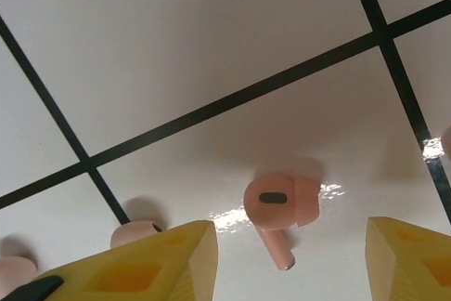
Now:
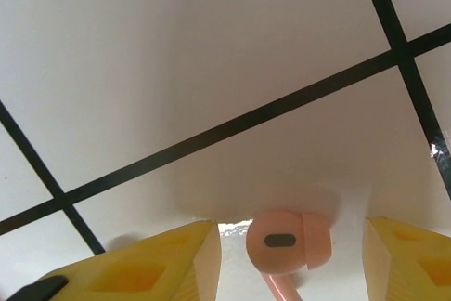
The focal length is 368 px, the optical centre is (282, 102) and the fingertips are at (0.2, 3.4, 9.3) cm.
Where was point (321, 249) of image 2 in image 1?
[310, 209]
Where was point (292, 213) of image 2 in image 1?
[285, 177]
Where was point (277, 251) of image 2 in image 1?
[269, 207]
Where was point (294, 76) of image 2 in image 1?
[288, 55]
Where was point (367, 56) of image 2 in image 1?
[352, 37]
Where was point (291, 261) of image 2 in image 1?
[283, 218]
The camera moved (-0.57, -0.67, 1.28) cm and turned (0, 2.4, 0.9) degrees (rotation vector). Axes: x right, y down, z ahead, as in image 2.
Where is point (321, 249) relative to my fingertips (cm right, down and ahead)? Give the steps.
Same point in image 1: (310, 209)
Lens distortion: small
Corrected for the turn = (310, 209) rotated by (0, -2.4, -0.9) degrees = (296, 208)
Parallax in y = 208 - 249 = -41 px
Pixels from centre = 208 - 102 = 106 px
Depth = (focal length × move down - pixels from centre × move ahead) / parallax = (368 × (-0.67) - 106 × 1.28) / (-41) = (-246.56 - 135.68) / (-41) = -382.24 / (-41) = 9.3 cm
Right of the camera = (x - centre x) × depth / focal length = (321 - 282) × 9.3 / 368 = 1.0 cm
Down from the camera = (y - centre y) × depth / focal length = (249 - 102) × 9.3 / 368 = 3.7 cm
Offset = (right, down, depth) - fingertips = (1.0, 3.7, 9.3) - (0.2, 3.4, 9.3) = (0.8, 0.3, 0.0) cm
Would the fingertips close on that exact spot? yes
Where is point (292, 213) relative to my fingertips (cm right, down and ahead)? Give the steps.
Same point in image 1: (285, 177)
Lens distortion: small
Corrected for the turn = (285, 177) rotated by (0, -2.4, -0.9) degrees = (271, 177)
Parallax in y = 177 - 213 = -36 px
Pixels from centre = 177 - 102 = 75 px
Depth = (focal length × move down - pixels from centre × move ahead) / parallax = (368 × (-0.67) - 75 × 1.28) / (-36) = (-246.56 - 96) / (-36) = -342.56 / (-36) = 9.5 cm
Right of the camera = (x - centre x) × depth / focal length = (292 - 282) × 9.5 / 368 = 0.3 cm
Down from the camera = (y - centre y) × depth / focal length = (213 - 102) × 9.5 / 368 = 2.9 cm
Offset = (right, down, depth) - fingertips = (0.3, 2.9, 9.5) - (0.2, 3.4, 9.3) = (0.1, -0.5, 0.2) cm
Would the fingertips close on that exact spot? yes
